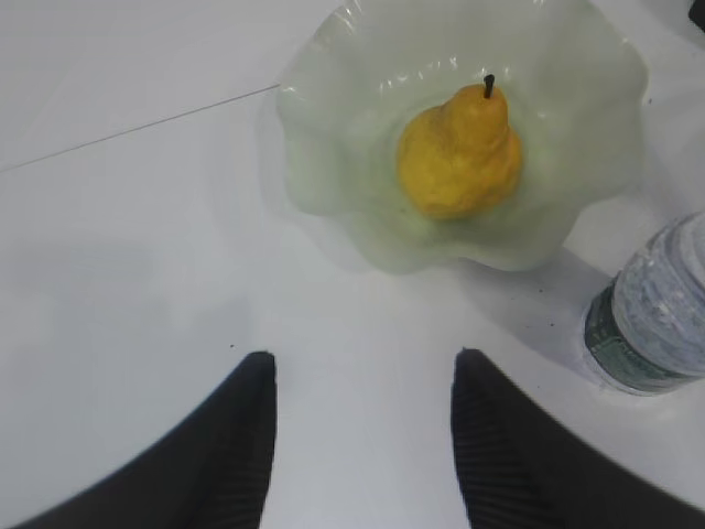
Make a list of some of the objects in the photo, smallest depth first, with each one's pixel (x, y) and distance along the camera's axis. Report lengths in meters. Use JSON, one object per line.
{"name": "clear glass jar", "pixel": [646, 331], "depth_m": 0.216}
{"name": "yellow pear", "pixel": [462, 157], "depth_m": 0.301}
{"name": "pale green bowl", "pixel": [574, 86], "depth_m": 0.349}

